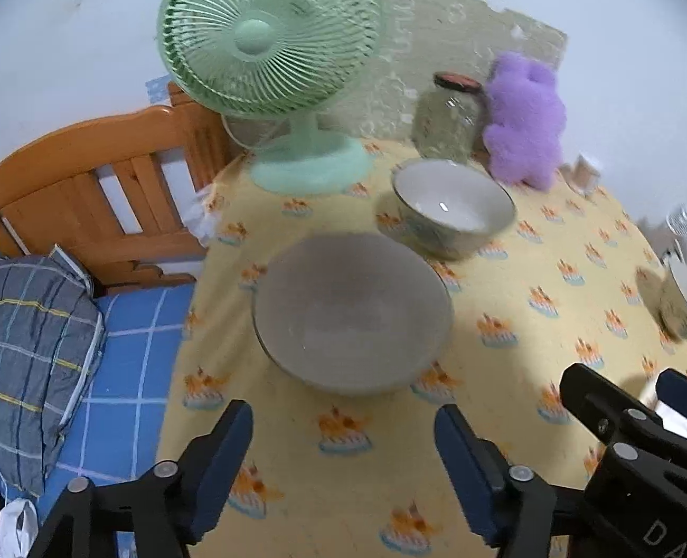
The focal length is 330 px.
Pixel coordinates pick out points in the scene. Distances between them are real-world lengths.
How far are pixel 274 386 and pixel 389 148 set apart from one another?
407 millimetres

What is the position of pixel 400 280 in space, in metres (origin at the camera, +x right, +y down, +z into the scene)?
(0.042, 0.001, 0.236)

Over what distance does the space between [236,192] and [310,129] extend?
12.8 centimetres

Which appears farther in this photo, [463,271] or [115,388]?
[115,388]

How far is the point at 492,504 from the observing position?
6.0 cm

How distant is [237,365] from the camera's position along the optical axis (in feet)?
0.798

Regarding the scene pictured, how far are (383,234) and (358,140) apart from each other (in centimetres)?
23.5

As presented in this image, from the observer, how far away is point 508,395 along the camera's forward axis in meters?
0.232

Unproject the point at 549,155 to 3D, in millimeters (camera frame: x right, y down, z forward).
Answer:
(310, -199, 399)

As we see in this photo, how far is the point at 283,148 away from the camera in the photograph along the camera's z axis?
0.435 m

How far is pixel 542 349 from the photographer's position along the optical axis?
0.261 meters

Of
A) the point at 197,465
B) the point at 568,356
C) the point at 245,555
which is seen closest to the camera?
the point at 197,465

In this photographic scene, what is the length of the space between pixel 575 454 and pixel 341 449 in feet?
0.663

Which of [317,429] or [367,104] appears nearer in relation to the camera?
[317,429]

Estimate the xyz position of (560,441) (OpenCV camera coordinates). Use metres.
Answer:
(0.183, 0.129, 0.202)

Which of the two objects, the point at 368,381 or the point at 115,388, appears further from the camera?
the point at 115,388

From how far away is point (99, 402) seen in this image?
19.09 inches

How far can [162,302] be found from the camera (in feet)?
2.076

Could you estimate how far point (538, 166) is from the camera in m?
0.412

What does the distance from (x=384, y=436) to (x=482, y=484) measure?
6.23 inches

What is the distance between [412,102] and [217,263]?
394 mm

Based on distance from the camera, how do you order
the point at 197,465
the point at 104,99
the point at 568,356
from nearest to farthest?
the point at 197,465, the point at 568,356, the point at 104,99

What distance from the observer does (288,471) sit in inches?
7.58
